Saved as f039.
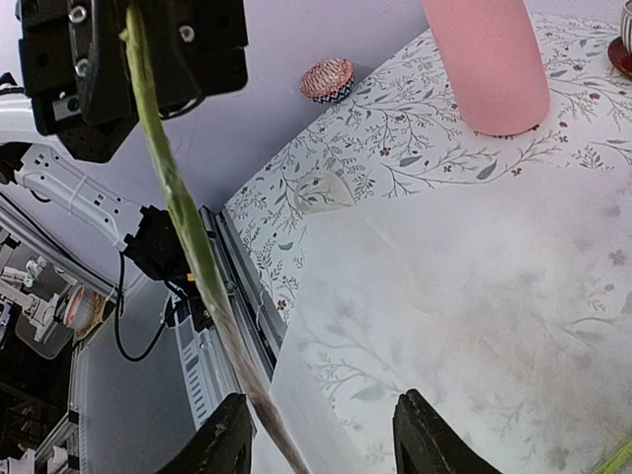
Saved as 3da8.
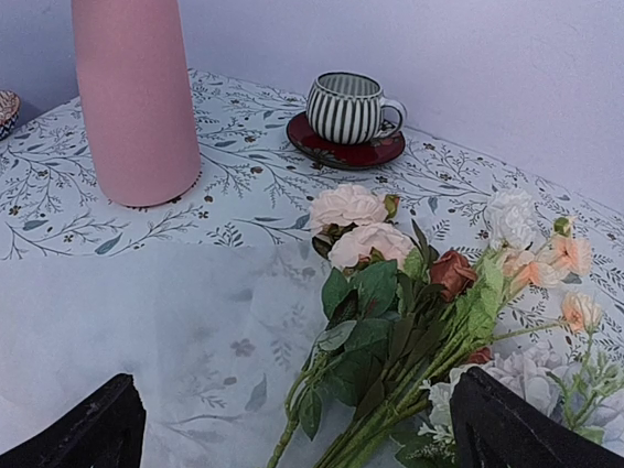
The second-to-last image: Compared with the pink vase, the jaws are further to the left in the image.
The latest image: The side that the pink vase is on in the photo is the left.
